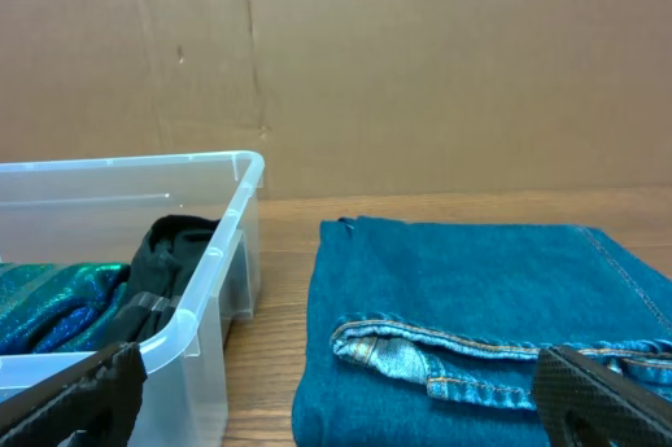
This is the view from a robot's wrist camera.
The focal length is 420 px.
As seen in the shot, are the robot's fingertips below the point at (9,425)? no
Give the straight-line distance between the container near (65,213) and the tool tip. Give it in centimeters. 43.2 cm
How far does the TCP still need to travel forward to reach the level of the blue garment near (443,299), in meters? 0.202 m
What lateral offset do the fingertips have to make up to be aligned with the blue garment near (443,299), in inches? right: 3.2 in
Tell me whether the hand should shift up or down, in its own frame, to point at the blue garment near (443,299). down
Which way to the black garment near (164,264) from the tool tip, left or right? left
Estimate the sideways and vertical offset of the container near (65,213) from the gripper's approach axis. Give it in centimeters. left: 27.9 cm, down: 10.6 cm
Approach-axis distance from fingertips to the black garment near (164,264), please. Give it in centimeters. 18.6 cm
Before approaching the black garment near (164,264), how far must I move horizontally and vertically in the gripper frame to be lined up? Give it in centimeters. left: 12.6 cm, down: 8.9 cm
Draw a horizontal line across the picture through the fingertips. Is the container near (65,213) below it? no
